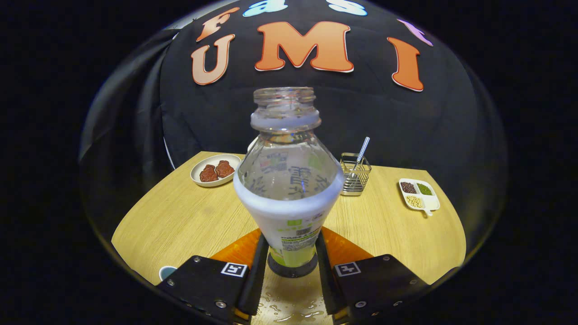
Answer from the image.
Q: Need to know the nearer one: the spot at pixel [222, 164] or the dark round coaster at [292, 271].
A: the dark round coaster at [292, 271]
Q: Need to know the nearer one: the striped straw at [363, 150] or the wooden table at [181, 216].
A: the wooden table
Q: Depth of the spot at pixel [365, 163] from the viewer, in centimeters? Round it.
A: 41 centimeters
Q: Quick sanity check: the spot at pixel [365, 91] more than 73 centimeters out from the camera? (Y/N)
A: N
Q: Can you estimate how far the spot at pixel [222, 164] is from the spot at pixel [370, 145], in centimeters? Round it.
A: 56 centimeters
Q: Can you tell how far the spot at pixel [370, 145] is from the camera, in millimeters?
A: 510 millimeters
